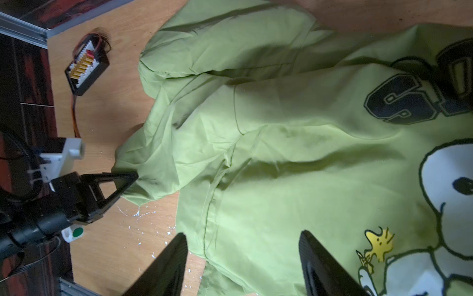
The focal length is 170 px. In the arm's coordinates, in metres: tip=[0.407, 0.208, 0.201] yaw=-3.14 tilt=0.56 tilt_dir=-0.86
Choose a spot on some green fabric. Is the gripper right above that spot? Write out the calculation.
Green fabric: pixel (261, 135)
Where the gripper would land: (279, 177)
Offset right in the image ≈ -0.025 m
Offset up in the image ≈ 0.058 m
Image right, in the arm's axes = (cos(yaw), sin(yaw)) = (cos(-3.14), sin(-3.14)) = (-1.000, -0.002)
Image up, in the arm's axes = (-sin(yaw), cos(yaw)) = (0.002, -1.000)
Move = offset right × image right + offset up × image up = -0.025 × (-1.000, -0.002) + 0.058 × (0.002, -1.000) = (0.025, -0.058) m
Target = tip + move = (0.407, 0.208) + (0.025, -0.058) = (0.432, 0.150) m
Distance to move = √(0.025² + (-0.058)²) = 0.063 m
Lined up (within 0.02 m)? 0.063 ≥ 0.02, so no
